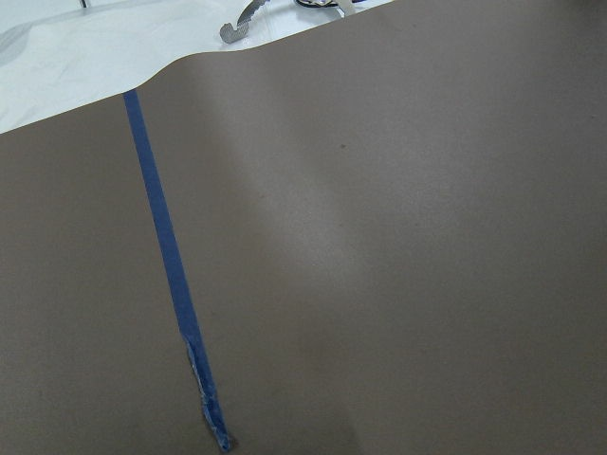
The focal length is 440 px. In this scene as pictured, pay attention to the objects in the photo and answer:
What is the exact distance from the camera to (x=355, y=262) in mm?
243

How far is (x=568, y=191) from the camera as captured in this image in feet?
0.82

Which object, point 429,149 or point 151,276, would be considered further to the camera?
point 429,149

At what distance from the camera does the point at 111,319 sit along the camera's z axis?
0.790 feet

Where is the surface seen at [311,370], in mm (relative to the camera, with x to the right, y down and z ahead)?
(4, 69, 218)

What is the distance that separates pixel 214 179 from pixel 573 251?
0.686ft

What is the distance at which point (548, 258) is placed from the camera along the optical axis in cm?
23.3

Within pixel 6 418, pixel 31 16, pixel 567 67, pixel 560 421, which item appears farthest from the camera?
pixel 31 16

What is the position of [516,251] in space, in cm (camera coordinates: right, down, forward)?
(11.4, 1.2, 23.7)

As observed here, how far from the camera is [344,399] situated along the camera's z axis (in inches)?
8.25

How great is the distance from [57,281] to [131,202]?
0.06 meters

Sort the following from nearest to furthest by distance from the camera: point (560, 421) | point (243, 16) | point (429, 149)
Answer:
point (560, 421) < point (429, 149) < point (243, 16)

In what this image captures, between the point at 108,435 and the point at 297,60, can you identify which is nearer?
the point at 108,435

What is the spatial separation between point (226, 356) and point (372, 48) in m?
0.24

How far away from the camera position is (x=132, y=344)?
0.764 ft

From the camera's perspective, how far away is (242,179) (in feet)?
0.91

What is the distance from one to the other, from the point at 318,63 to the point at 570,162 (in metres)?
0.18

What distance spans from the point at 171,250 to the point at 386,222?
0.414ft

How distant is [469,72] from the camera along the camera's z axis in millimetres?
303

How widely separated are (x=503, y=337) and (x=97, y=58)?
51.0 cm

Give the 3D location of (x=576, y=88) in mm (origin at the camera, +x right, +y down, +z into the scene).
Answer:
(178, -93, 287)

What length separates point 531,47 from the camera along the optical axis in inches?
12.16

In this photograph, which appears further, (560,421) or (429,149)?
(429,149)
